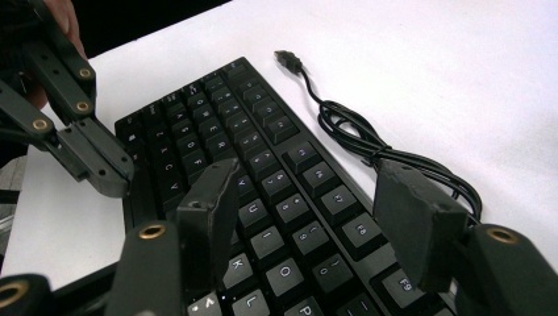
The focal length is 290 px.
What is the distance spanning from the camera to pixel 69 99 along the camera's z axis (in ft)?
0.492

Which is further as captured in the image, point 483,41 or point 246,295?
point 483,41

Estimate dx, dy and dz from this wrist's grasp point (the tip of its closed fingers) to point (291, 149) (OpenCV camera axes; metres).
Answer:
(-0.001, -0.012, 0.061)

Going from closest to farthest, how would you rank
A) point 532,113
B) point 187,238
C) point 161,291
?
point 161,291 < point 187,238 < point 532,113

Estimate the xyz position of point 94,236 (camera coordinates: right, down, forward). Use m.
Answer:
(-0.124, 0.053, 0.191)

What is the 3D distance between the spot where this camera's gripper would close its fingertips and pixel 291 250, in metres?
0.046

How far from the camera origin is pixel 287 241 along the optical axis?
14.2 cm

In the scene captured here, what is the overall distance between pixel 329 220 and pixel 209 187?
78mm

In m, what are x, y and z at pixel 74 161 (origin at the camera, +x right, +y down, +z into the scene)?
(-0.103, 0.002, 0.143)

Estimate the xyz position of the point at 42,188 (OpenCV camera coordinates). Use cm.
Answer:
(-19.4, 2.5, 23.3)

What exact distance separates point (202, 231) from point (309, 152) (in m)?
0.107

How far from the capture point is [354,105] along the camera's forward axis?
216mm

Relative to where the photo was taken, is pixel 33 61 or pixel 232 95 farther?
pixel 232 95

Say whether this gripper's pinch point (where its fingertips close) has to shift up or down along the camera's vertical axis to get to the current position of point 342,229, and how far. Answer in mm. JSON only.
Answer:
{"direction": "down", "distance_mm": 27}

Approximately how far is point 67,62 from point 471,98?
0.828ft

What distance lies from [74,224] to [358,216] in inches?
7.70

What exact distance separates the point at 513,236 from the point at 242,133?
15.5cm

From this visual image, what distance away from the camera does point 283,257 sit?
135 millimetres

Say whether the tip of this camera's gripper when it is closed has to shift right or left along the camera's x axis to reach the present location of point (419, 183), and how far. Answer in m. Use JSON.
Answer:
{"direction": "right", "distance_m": 0.030}

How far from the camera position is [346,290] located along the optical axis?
0.389 ft

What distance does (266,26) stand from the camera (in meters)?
0.332

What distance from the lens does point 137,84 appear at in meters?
0.308

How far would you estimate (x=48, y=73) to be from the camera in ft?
0.493

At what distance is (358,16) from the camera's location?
30.1cm

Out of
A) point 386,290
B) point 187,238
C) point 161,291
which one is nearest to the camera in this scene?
point 161,291

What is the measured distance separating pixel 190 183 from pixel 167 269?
0.423ft

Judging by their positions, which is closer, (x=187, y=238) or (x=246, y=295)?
(x=187, y=238)
